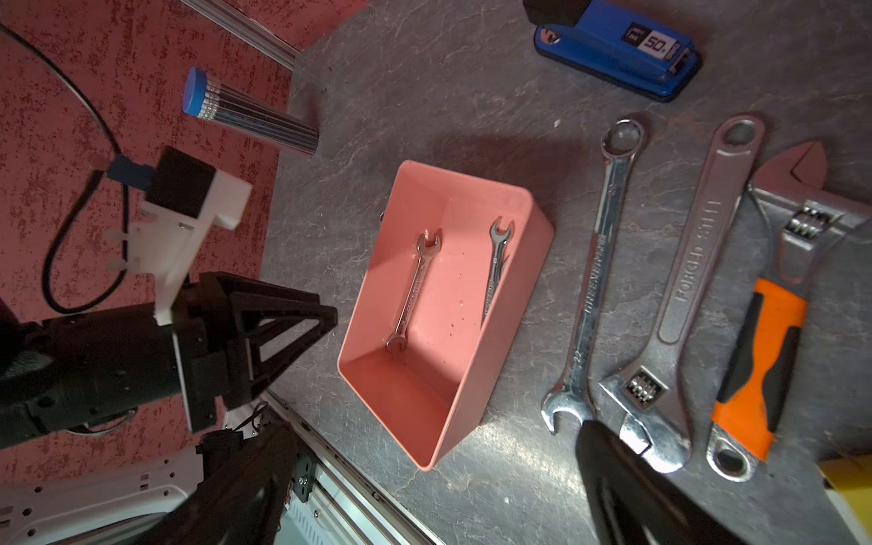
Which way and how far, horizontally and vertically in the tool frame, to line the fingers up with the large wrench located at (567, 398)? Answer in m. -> right by 0.118, down by 0.126
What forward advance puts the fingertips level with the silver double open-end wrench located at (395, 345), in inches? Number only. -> 9.7
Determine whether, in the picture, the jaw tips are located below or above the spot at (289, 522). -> above
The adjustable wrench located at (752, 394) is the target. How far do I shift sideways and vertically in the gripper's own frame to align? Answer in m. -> right by 0.202, down by 0.065
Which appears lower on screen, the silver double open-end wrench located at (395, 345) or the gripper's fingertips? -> the gripper's fingertips
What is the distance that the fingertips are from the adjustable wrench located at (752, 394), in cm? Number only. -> 22.6
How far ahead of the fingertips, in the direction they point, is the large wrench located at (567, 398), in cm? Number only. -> 12.9
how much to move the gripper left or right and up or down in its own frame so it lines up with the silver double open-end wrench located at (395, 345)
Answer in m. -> left by 0.047, down by 0.171
